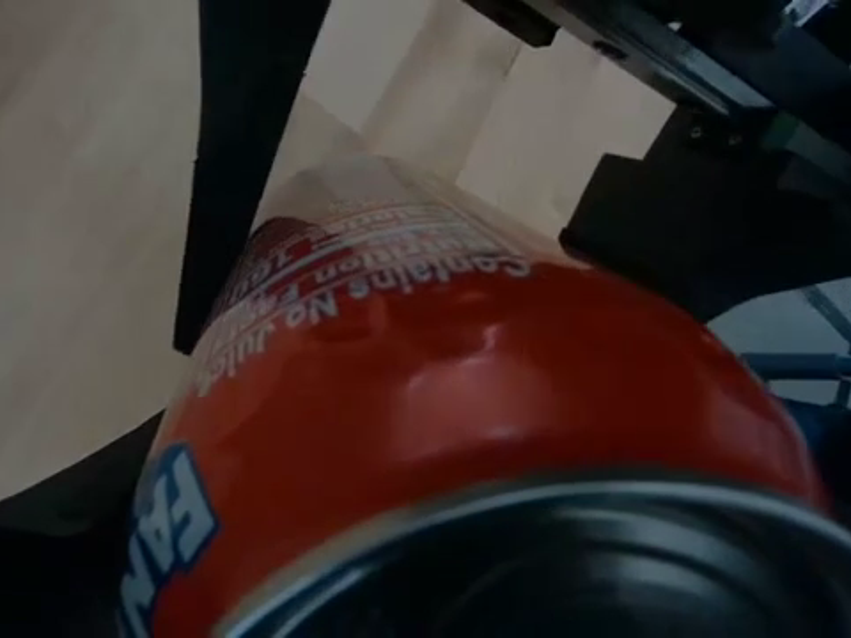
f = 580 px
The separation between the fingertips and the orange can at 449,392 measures 0.062 metres.
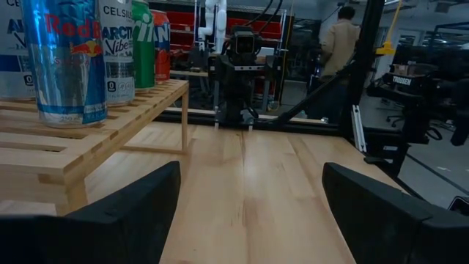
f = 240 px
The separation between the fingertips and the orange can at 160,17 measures 0.385 metres.
